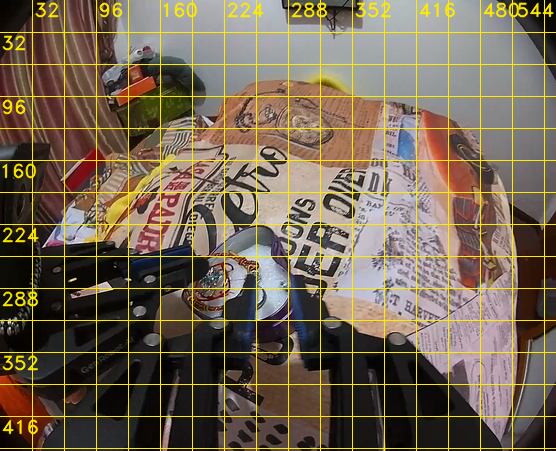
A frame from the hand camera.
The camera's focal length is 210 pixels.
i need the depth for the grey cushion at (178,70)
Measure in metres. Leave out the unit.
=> 1.059
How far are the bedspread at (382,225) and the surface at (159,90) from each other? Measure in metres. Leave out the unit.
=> 1.571
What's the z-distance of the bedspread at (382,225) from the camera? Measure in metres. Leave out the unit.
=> 0.219
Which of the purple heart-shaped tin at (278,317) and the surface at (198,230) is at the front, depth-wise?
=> purple heart-shaped tin at (278,317)
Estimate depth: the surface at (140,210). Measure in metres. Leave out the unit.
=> 0.274
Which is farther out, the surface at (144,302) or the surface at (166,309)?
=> surface at (166,309)
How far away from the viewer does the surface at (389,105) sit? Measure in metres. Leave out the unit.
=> 0.490
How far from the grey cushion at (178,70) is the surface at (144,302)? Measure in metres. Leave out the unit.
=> 1.577
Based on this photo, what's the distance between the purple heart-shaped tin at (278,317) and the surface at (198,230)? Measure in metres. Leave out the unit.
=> 0.154
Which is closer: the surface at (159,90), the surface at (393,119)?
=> surface at (393,119)
